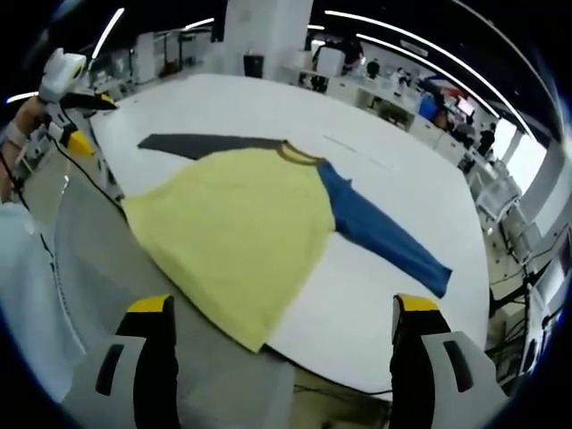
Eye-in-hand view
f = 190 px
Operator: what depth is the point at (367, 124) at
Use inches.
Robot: About 30.5 inches from the camera.
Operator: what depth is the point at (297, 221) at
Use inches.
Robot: About 13.4 inches from the camera.
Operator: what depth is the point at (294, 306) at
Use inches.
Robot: About 9.7 inches from the camera.
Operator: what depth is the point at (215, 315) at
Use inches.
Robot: About 8.7 inches from the camera.
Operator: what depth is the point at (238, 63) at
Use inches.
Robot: About 90.4 inches from the camera.
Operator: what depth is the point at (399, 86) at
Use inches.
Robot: About 62.1 inches from the camera.
